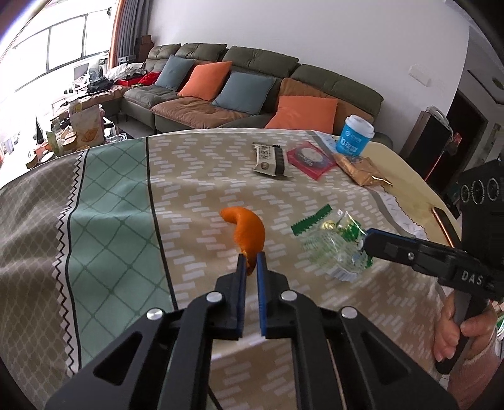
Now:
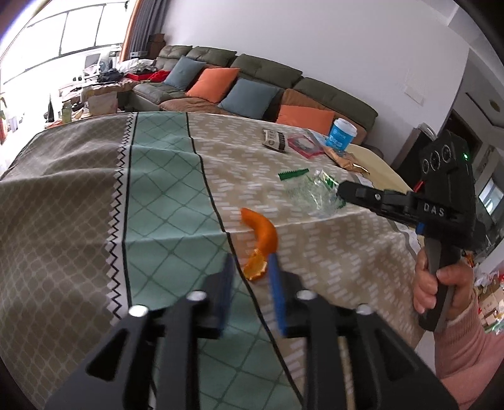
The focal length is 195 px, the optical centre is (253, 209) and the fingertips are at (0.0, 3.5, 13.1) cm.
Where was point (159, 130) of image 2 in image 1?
[111, 173]
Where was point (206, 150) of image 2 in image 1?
[169, 201]
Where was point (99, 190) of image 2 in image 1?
[45, 292]
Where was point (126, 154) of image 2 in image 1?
[65, 232]
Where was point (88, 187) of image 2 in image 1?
[34, 289]
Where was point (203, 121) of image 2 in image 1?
[168, 147]
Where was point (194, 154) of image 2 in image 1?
[148, 215]
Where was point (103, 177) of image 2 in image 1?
[43, 277]
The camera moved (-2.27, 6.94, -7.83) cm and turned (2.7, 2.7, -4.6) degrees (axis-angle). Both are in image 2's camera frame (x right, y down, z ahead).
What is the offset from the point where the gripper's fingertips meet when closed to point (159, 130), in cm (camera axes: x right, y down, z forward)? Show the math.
In image 1: (111, 173)
Lens distortion: too large to triangulate
Estimated depth: about 23.5 cm
Right of the camera: about -13.3 cm
Down from the camera: about -11.2 cm
Offset = (right, down, depth) - fingertips = (-13.3, -11.2, 23.5) - (0.0, 3.5, 13.1) = (-13.3, -14.7, 10.4) cm
Would the fingertips close on that exact spot? no
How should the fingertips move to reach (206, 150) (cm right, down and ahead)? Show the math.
In image 1: (169, 201)
Lens distortion: small
Corrected for the turn = (169, 201) rotated by (-2.7, -2.7, 4.6) degrees = (159, 203)
Disparity in y = 203 - 150 = 53 px
Pixels from centre = 203 - 209 = -6 px
Depth = (focal length * move down - pixels from centre * move ahead) / disparity = (195 * 6.94 - (-6) * (-7.83)) / 53 = (1353.3 - 46.98) / 53 = 1306.32 / 53 = 24.6 cm
Right of the camera: about -6.2 cm
Down from the camera: about -7.8 cm
Offset = (right, down, depth) - fingertips = (-6.2, -7.8, 24.6) - (0.0, 3.5, 13.1) = (-6.2, -11.3, 11.5) cm
Would the fingertips close on that exact spot? no
